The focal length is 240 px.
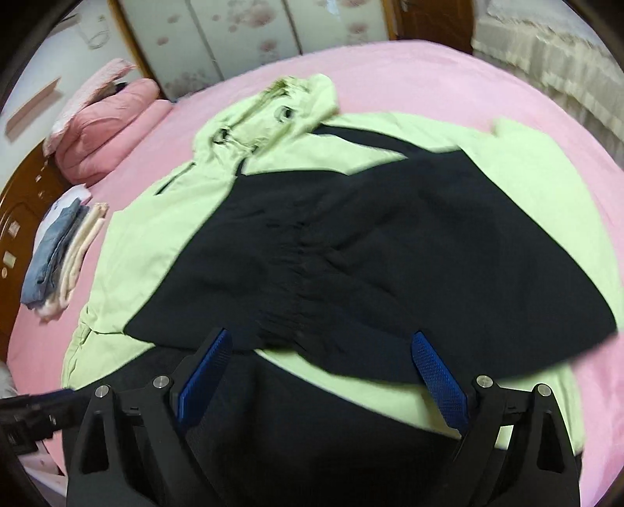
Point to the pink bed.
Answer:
(429, 70)

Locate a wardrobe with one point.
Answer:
(233, 35)

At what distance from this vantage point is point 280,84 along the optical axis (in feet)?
1.76
